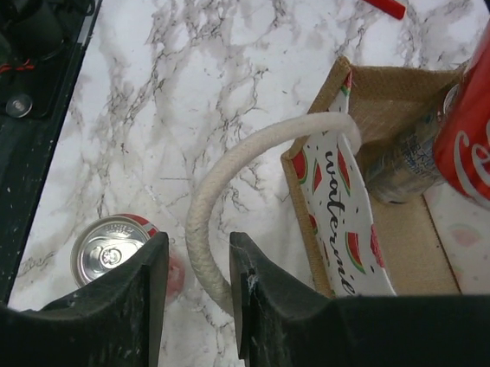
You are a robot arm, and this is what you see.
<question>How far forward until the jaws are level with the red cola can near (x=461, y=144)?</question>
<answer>1.8 cm.</answer>
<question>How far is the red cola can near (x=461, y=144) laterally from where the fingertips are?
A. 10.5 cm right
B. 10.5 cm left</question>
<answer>A. 10.5 cm right</answer>
